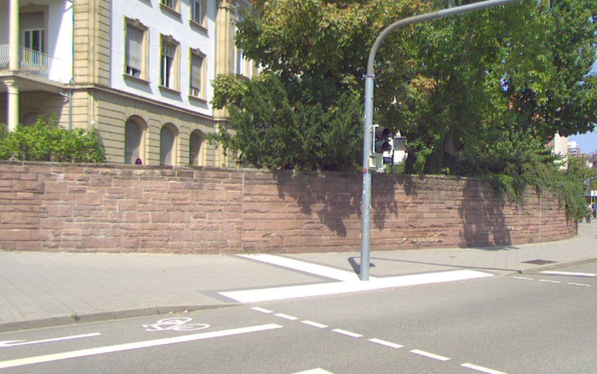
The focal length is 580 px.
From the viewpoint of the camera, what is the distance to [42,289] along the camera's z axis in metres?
9.57

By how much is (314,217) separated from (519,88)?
1932cm

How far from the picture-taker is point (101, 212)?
15.4 m

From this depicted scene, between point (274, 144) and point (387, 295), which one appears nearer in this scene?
point (387, 295)

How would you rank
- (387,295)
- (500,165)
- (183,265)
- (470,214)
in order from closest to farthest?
(387,295) < (183,265) < (470,214) < (500,165)

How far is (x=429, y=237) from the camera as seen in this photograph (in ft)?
60.9

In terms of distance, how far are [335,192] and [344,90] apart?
9.38ft

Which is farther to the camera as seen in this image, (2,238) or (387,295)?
(2,238)

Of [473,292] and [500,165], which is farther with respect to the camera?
[500,165]

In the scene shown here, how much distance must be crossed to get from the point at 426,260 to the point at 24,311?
10.2 m

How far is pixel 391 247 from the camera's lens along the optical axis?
17829 mm

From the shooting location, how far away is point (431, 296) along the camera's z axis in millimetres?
9893

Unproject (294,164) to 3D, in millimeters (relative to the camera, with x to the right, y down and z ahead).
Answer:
(-73, -610, 16547)

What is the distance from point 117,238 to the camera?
1543 centimetres

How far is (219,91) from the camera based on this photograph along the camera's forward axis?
17.9 m

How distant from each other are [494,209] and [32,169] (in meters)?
14.8

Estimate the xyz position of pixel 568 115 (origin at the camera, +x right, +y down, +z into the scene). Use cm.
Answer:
(1584, -406, 3286)

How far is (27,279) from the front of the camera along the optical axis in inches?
415

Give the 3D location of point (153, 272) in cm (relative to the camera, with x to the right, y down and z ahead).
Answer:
(-293, 168, 1193)

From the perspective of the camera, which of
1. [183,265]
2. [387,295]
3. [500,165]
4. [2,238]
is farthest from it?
[500,165]

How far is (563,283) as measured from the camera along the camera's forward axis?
11448 millimetres

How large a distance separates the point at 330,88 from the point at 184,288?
805 centimetres

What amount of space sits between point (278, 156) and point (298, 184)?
3.25 ft
